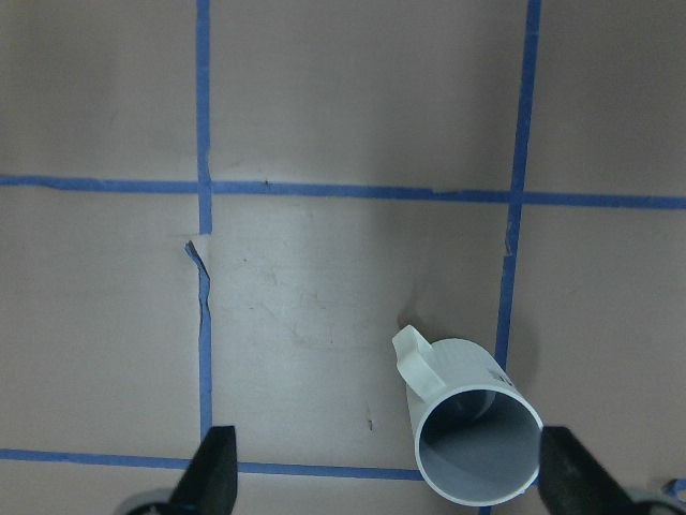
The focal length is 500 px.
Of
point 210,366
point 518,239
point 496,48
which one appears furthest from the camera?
point 210,366

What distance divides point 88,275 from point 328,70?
0.249 m

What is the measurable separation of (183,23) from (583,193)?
32.6cm

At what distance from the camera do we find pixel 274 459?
16.80 inches

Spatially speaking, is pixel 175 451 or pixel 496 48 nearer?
pixel 496 48

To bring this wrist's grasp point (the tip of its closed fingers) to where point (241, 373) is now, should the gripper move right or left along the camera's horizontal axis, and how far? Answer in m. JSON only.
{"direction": "left", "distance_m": 0.099}

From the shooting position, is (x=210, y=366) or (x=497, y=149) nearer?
(x=497, y=149)

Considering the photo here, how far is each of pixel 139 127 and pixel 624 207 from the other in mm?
375

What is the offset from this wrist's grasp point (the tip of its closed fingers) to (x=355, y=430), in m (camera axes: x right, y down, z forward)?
(-0.004, 0.087, 0.260)

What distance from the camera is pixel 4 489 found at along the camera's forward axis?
1.437 feet

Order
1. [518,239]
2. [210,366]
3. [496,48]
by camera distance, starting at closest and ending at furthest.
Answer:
1. [496,48]
2. [518,239]
3. [210,366]

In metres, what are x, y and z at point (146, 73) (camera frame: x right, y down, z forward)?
(-0.149, -0.139, 0.371)

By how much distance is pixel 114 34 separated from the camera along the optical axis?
1.204 ft

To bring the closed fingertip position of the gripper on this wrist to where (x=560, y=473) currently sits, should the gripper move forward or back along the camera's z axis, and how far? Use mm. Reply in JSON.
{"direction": "back", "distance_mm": 29}

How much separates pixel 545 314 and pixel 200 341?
0.918ft

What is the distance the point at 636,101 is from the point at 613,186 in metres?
0.063

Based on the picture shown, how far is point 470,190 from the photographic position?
38.2 cm

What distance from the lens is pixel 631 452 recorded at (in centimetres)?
41.8

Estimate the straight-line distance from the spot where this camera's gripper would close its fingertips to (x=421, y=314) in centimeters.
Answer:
24.6

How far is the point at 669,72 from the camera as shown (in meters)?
0.363

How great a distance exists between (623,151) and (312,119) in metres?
0.235

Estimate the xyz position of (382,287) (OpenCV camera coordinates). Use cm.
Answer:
(2.9, 2.2, 39.7)

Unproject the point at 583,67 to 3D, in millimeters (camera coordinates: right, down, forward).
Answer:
(174, -141, 364)

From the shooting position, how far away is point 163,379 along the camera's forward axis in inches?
16.35

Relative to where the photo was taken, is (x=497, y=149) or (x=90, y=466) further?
(x=90, y=466)

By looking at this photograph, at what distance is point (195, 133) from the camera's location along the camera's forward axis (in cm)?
37.9

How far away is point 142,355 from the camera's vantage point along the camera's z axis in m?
0.412
